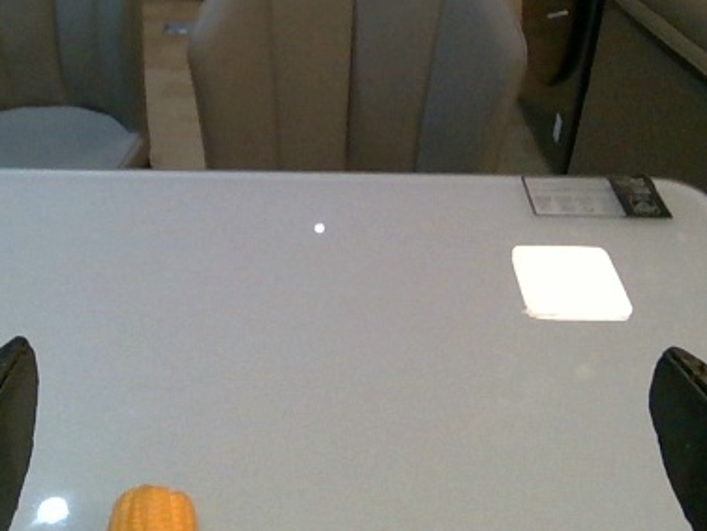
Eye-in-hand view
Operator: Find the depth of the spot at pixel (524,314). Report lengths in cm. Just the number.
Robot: 65.9
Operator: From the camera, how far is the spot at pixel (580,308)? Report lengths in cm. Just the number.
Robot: 66.6
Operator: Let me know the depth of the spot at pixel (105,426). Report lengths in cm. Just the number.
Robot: 52.7
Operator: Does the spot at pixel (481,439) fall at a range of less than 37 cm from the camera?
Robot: no
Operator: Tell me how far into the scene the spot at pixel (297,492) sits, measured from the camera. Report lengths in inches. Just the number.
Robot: 19.5
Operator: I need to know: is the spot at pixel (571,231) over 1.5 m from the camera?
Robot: no
